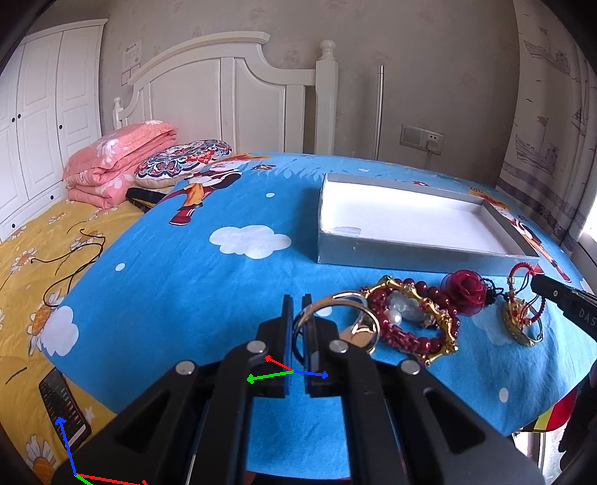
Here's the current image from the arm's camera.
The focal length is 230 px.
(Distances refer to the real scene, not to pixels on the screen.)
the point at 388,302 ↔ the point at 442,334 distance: 50 mm.
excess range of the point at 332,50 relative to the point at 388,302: 465 mm.
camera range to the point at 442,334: 126 mm.
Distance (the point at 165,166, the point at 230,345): 673 mm.
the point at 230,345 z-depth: 139 mm.
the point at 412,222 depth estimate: 273 mm.
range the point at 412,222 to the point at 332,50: 788 mm.
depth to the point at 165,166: 607 mm.
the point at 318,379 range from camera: 62 mm.
